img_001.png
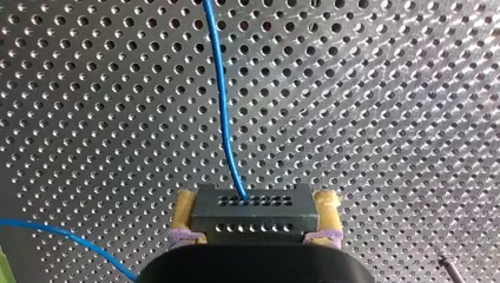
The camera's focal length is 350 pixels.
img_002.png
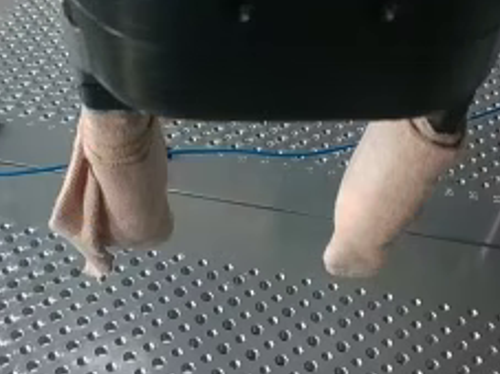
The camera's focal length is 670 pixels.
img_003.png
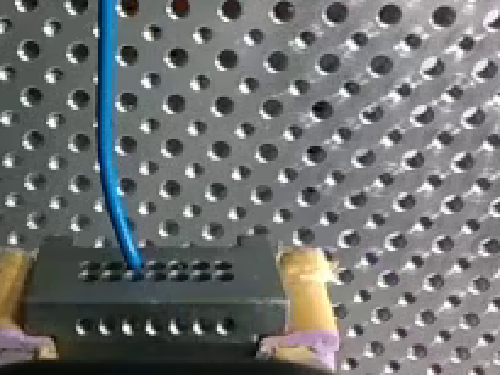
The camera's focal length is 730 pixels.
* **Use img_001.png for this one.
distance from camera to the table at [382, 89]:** 13.2 in
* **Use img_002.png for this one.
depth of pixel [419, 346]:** 18.5 in
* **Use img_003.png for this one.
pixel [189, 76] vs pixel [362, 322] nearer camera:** pixel [189, 76]
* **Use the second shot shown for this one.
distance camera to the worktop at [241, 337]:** 18.3 in
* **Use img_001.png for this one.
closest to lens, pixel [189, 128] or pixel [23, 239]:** pixel [189, 128]
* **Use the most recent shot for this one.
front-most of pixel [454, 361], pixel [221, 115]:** pixel [221, 115]
